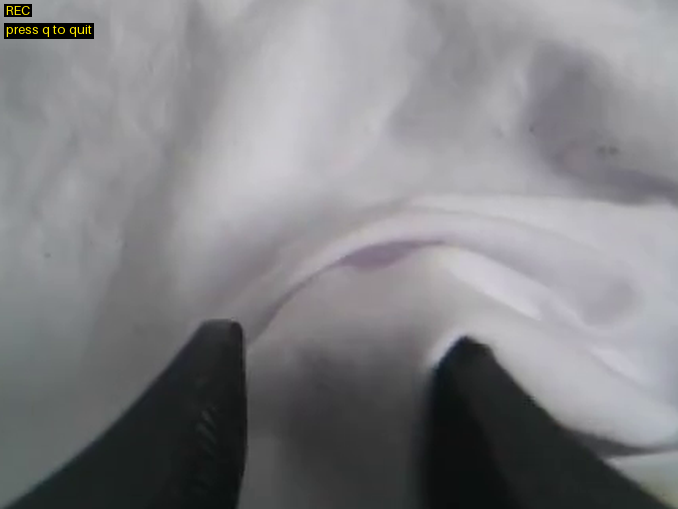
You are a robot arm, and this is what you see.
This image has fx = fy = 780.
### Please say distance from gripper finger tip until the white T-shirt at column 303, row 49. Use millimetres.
114 millimetres.

